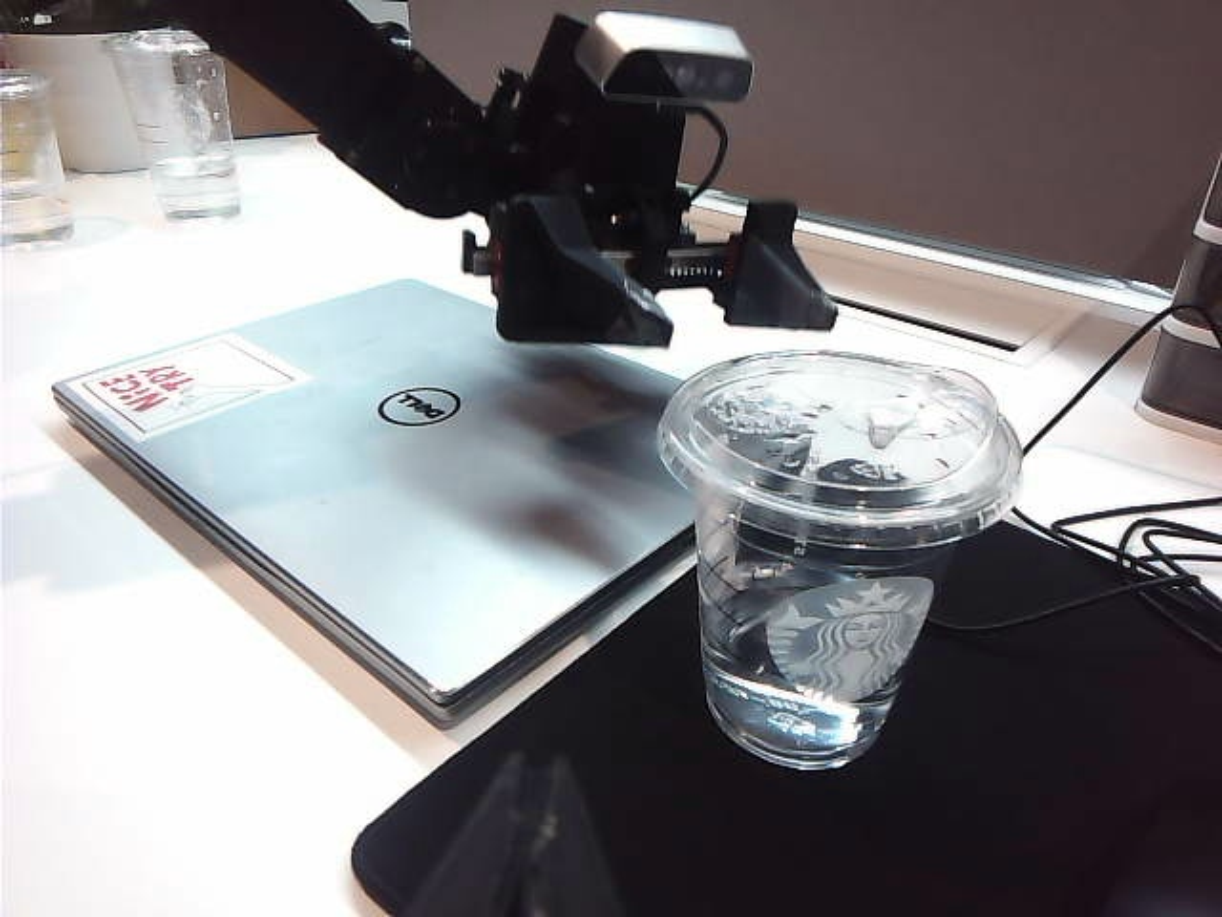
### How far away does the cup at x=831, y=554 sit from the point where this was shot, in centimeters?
The camera sees the cup at x=831, y=554 at a depth of 21.6 cm.

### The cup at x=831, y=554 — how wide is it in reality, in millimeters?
To grasp the cup at x=831, y=554, the gripper must open about 81 mm.

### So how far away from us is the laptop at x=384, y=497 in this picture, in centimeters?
The laptop at x=384, y=497 lies at roughly 36.5 cm from the camera.

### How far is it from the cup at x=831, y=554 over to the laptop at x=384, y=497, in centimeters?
From the cup at x=831, y=554 to the laptop at x=384, y=497 it is 21.3 cm.

